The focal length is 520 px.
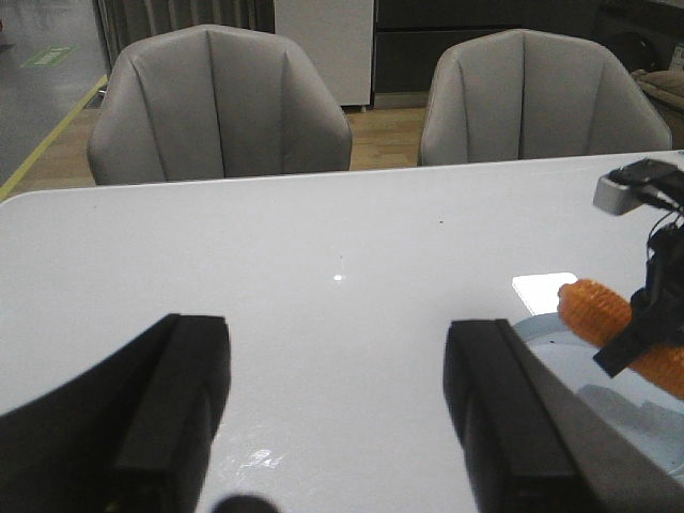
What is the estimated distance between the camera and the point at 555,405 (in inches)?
3.31

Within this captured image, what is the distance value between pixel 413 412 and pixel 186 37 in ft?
2.885

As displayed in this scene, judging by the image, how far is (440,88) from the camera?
39.57 inches

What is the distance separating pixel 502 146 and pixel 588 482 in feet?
3.511

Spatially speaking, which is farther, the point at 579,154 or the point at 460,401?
the point at 579,154

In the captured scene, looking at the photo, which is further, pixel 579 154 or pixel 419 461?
pixel 579 154

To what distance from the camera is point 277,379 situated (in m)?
0.483

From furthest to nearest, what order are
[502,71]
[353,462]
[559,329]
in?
[502,71]
[559,329]
[353,462]

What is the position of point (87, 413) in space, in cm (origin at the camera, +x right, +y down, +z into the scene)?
(-3.6, 2.6, 7.5)

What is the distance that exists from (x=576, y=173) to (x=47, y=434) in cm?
90.8

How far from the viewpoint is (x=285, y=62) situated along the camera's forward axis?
1060mm

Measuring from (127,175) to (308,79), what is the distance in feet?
1.290

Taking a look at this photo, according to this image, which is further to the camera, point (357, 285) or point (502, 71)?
point (502, 71)

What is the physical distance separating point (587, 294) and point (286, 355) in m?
0.276

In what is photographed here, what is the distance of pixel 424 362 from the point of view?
50.3 centimetres

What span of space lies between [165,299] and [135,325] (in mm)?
46

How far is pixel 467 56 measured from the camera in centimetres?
102.9

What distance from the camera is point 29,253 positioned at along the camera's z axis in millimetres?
656

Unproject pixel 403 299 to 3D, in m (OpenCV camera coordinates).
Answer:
(0.067, 0.075, 0.584)

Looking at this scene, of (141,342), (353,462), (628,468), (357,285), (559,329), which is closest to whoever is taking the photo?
(628,468)

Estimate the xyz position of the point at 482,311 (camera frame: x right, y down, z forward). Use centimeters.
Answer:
(15.1, 8.5, 56.8)

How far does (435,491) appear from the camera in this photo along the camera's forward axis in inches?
15.50

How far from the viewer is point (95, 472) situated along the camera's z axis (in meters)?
0.073
